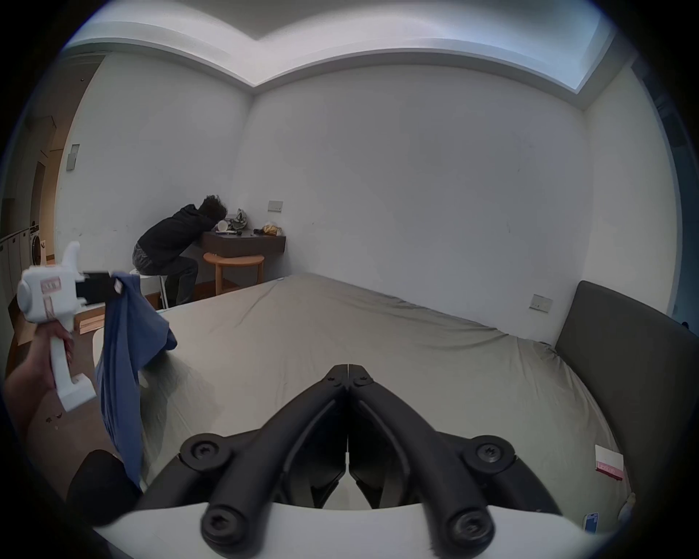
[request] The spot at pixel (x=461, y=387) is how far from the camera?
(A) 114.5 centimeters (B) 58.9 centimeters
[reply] B
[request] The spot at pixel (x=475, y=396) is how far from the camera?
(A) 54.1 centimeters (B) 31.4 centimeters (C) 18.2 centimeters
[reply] A
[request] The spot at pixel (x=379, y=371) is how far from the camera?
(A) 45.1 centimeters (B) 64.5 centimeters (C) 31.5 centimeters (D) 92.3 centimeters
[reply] B
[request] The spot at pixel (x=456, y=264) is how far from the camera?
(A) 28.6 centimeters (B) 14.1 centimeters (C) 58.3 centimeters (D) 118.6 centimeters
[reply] D
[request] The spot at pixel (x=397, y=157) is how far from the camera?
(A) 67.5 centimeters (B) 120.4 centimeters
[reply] B
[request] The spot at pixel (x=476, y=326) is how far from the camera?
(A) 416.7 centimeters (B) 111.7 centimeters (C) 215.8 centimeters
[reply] B
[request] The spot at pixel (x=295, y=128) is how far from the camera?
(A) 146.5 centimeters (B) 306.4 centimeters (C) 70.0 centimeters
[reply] A
